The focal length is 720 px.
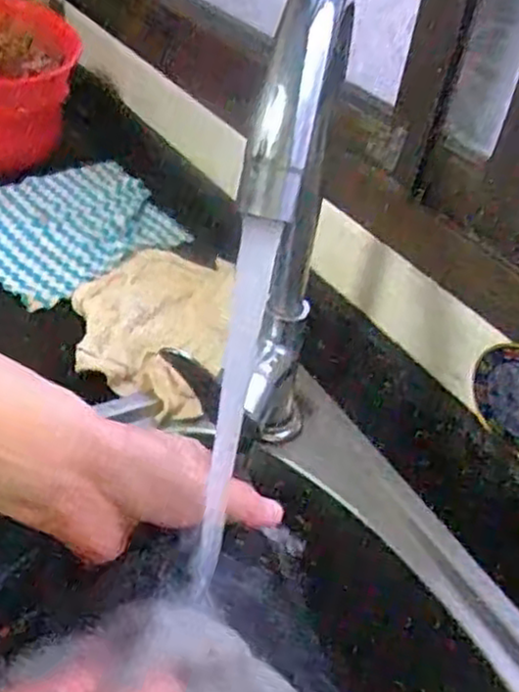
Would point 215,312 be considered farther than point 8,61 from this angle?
No

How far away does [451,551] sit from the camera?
19.26 inches

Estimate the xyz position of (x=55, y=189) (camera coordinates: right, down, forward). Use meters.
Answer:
(-0.231, -0.177, 0.797)

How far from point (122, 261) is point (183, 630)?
1.456 ft

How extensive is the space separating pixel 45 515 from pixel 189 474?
0.062 m

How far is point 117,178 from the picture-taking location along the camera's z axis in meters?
0.839

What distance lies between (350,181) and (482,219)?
0.346ft

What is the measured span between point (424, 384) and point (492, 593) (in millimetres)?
157

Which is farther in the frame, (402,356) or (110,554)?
(402,356)

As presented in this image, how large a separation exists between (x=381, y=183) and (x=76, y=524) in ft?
1.202

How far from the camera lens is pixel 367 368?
594 mm

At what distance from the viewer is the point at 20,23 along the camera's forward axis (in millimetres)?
794

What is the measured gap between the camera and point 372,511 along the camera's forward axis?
52.0 centimetres

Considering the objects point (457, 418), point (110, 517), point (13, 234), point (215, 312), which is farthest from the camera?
point (13, 234)

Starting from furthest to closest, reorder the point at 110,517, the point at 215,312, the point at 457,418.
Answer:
1. the point at 215,312
2. the point at 457,418
3. the point at 110,517

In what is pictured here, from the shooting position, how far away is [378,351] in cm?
58.8

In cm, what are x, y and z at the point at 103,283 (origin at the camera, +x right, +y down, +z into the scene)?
(-14.7, -5.9, 66.8)

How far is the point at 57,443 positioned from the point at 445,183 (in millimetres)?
363

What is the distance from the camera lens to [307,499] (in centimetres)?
53.3

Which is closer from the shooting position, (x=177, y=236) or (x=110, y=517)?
(x=110, y=517)

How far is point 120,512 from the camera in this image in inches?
11.99

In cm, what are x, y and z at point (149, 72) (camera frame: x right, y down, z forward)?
(-13.0, -32.3, 83.3)

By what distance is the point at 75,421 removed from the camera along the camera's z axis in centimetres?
29.9
